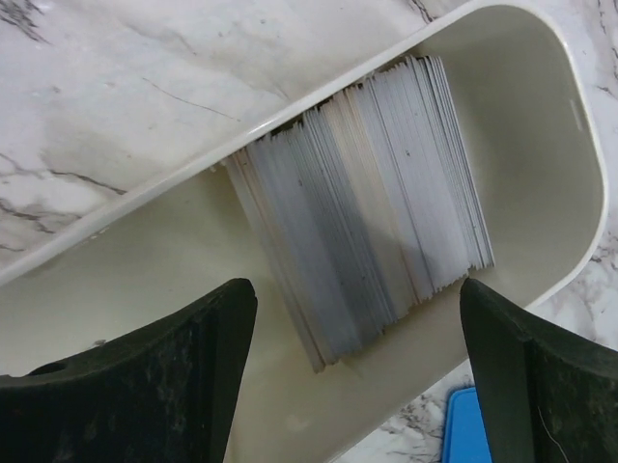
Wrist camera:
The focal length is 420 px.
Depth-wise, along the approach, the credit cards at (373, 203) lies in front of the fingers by 2.7 cm.
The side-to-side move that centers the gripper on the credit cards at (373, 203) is 0.6 cm to the right.
